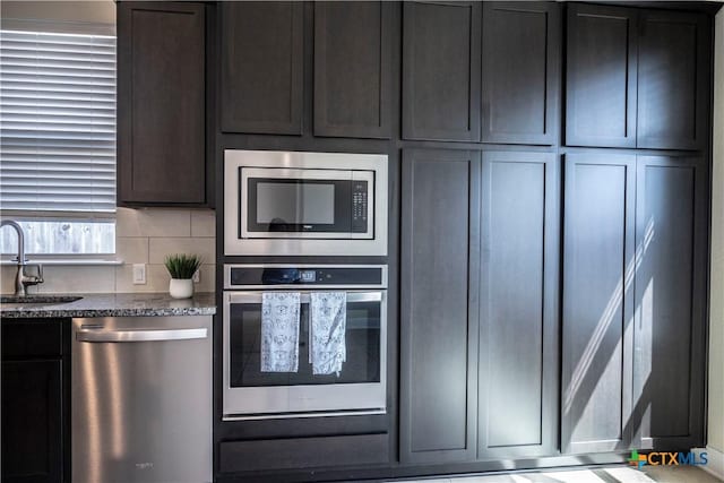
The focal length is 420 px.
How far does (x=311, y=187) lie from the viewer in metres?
2.16

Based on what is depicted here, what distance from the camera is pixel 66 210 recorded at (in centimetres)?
257

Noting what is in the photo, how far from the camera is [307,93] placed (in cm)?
216

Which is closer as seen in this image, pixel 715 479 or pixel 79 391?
pixel 79 391

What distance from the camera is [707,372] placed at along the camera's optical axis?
2.48 metres

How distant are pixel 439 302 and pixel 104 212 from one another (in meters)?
2.11

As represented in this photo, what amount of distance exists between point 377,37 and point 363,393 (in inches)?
73.3

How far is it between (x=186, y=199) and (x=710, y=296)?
308cm

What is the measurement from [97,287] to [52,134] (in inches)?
38.3

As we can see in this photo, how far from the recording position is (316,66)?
2.15 metres

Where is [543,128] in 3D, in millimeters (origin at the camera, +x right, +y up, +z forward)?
(1003, 625, 2318)

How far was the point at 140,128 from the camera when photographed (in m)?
2.26

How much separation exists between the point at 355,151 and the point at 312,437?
4.93ft

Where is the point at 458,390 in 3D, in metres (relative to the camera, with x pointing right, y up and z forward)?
(0.52, -0.80, 2.26)

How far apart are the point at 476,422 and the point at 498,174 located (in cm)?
135

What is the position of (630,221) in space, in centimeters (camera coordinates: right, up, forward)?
(153, 12, 238)

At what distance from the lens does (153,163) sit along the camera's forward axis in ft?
7.47

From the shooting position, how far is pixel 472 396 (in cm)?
226

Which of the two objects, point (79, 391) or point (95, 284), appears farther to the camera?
point (95, 284)

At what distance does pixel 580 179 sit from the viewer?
2350mm

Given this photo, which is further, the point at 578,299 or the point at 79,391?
the point at 578,299
